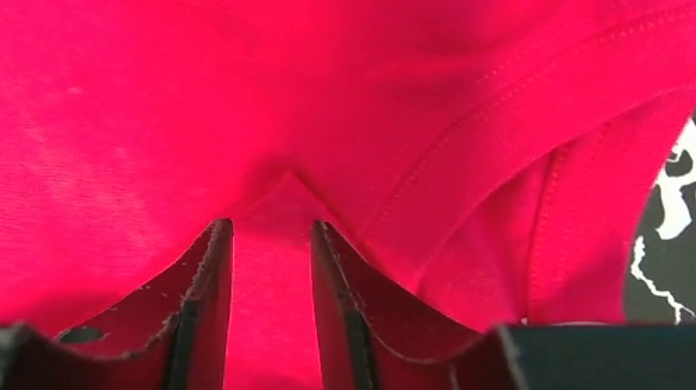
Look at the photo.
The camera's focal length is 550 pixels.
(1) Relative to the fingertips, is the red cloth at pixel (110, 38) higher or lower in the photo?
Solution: higher
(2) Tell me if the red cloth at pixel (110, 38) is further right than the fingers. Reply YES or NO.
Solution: NO
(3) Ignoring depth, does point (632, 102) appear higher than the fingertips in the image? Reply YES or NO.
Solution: YES
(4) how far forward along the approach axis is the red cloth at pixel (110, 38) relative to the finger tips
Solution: 4cm
